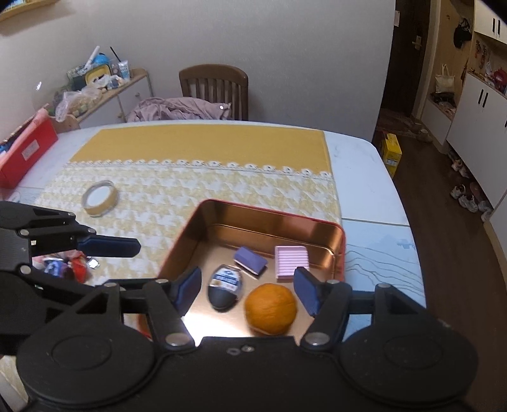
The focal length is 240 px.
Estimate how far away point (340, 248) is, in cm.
26.0
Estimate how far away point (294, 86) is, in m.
1.052
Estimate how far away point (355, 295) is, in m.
0.087
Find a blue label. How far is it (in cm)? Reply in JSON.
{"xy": [224, 290], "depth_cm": 25.4}
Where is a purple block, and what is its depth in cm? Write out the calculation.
Position in the image: (251, 260)
Edge pixels: (244, 270), (255, 253)
Span in pixels = sqrt((255 - 244)^2 + (270 - 253)^2) = 20 px
Actual span: about 2.5 cm
Depth = focal length * actual span / span in pixels = 240 * 2.5 / 20 = 30.0 cm
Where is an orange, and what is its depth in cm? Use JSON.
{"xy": [271, 309], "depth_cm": 20.5}
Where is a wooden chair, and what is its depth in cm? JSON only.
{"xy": [213, 90], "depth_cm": 109.4}
